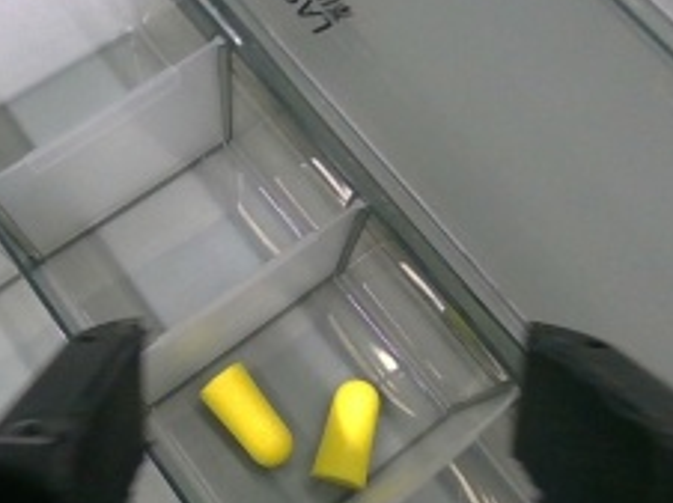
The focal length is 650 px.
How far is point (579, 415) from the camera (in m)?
0.08
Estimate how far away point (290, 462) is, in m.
0.16
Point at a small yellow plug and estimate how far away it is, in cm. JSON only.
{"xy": [233, 397], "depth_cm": 14.6}
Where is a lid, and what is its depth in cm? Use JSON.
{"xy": [623, 203], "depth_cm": 17.9}
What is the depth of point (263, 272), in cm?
12.7
